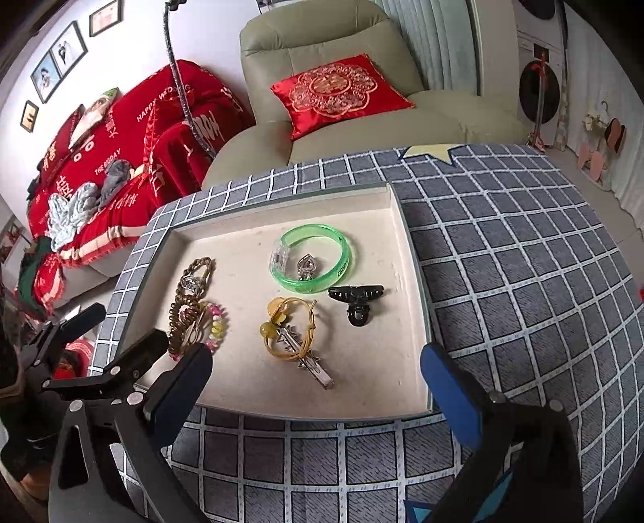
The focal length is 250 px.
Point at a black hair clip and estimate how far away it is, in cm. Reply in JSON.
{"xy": [358, 297], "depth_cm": 18.5}
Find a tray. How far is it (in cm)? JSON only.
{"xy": [372, 362], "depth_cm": 16.8}
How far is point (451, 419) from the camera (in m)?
0.070
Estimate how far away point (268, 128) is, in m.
0.743
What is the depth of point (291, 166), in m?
0.363
